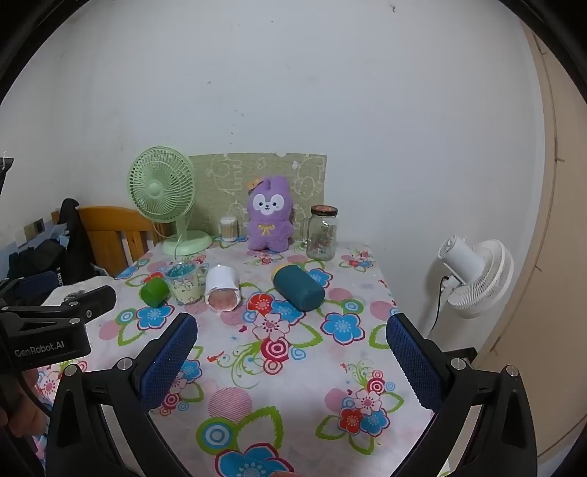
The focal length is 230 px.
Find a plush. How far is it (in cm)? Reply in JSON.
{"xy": [270, 229], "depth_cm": 64.2}
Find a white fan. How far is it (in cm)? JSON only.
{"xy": [481, 270], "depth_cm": 52.7}
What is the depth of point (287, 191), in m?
0.662
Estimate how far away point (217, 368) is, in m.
0.292
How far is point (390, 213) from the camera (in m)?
0.706
